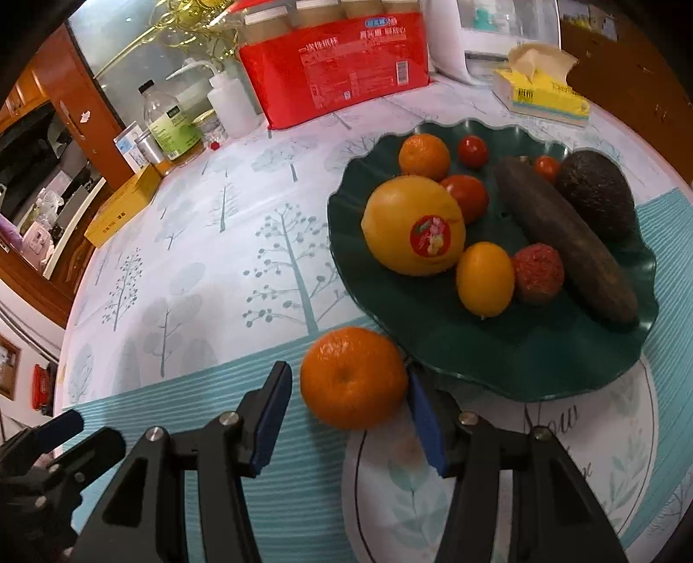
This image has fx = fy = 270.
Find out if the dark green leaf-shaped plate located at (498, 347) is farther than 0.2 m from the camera no
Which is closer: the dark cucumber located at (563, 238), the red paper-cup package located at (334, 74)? The dark cucumber, it seems.
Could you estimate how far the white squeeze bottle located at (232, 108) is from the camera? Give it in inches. 12.9 in, roughly.
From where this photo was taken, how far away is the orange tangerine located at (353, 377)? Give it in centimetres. Roughly 9.8 cm from the viewpoint.
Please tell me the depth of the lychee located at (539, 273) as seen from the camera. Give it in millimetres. 104 mm.
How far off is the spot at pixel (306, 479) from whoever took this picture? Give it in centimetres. The spot at pixel (306, 479) sits about 11.0 cm away.
